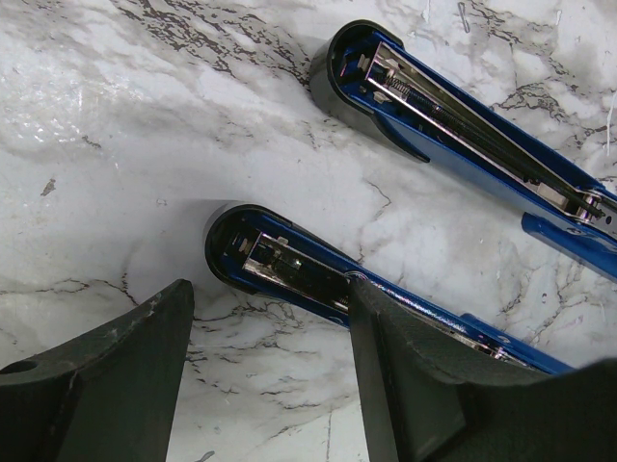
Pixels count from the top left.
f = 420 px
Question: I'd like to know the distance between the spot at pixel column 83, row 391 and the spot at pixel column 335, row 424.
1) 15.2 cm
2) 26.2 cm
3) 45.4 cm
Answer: 1)

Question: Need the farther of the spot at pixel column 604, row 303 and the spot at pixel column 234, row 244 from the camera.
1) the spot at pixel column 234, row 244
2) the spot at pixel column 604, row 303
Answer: 2)

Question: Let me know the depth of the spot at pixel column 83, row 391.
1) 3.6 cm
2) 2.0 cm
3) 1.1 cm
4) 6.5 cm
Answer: 4)

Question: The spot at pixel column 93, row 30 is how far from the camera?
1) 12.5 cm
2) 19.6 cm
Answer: 1)

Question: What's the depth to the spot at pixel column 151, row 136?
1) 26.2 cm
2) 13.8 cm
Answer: 2)

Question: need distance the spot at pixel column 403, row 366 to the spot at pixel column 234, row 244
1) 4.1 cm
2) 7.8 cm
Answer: 2)

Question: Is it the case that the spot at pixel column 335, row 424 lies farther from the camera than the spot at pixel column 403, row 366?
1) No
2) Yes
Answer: 2)

